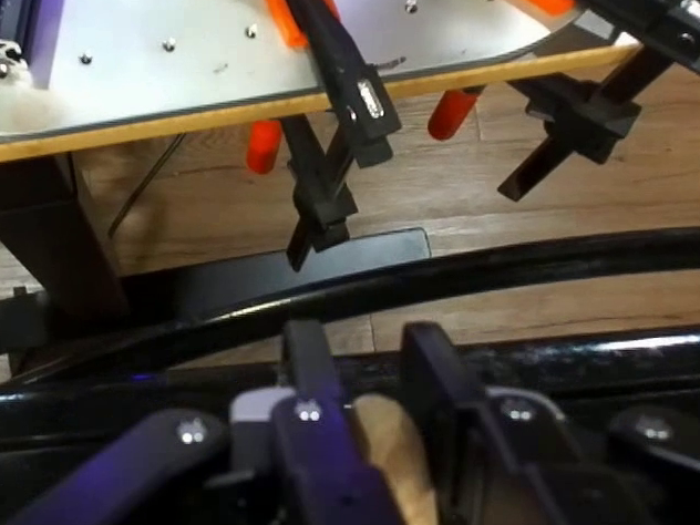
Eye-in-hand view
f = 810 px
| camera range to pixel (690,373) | 15 inches |
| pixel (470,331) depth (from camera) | 52 inches |
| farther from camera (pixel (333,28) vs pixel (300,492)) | pixel (333,28) |
